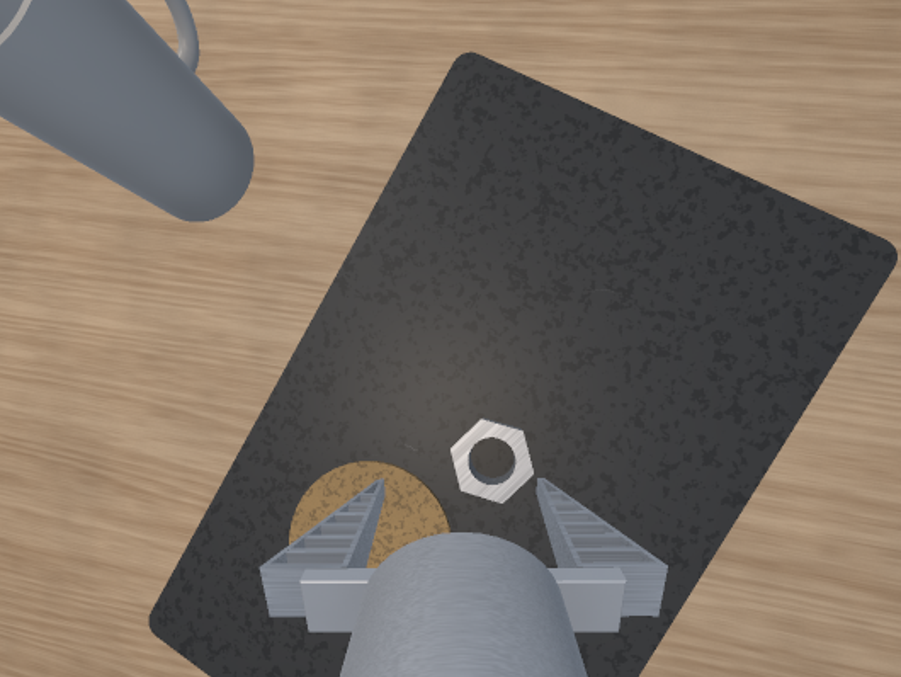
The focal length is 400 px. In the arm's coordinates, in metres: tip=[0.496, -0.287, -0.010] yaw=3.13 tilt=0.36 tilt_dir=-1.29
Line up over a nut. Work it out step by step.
Nut: at (492, 485)
Going straight down, the gripper lands at: (464, 477)
Error right in the image ≈ 0.014 m
Error up in the image ≈ -0.004 m
Image right, in the arm's axes = (cos(yaw), sin(yaw)) = (cos(3.13), sin(3.13)) = (-1.000, 0.012)
Image up, in the arm's axes = (-sin(yaw), cos(yaw)) = (-0.012, -1.000)
Move = error right * image right + error up * image up = 0.014 * (-1.000, 0.012) + (-0.004) * (-0.012, -1.000) = (-0.014, 0.004) m
New position = tip + move = (0.496, -0.287) + (-0.014, 0.004) = (0.482, -0.283) m
Distance to move = sqrt((-0.014)^2 + 0.004^2) = 0.015 m
Lined up already (within 0.02 m)? 0.015 < 0.02, so yes
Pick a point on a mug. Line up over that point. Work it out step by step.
Mug: at (90, 85)
Going straight down, the gripper lands at: (464, 477)
Error right in the image ≈ -0.141 m
Error up in the image ≈ 0.165 m
Image right, in the arm's axes = (cos(yaw), sin(yaw)) = (cos(3.13), sin(3.13)) = (-1.000, 0.012)
Image up, in the arm's axes = (-sin(yaw), cos(yaw)) = (-0.012, -1.000)
Move = error right * image right + error up * image up = -0.141 * (-1.000, 0.012) + 0.165 * (-0.012, -1.000) = (0.139, -0.167) m
New position = tip + move = (0.496, -0.287) + (0.139, -0.167) = (0.635, -0.454) m
Distance to move = sqrt(0.139^2 + (-0.167)^2) = 0.217 m
Lined up already (within 0.02 m)? 0.217 >= 0.02, so no
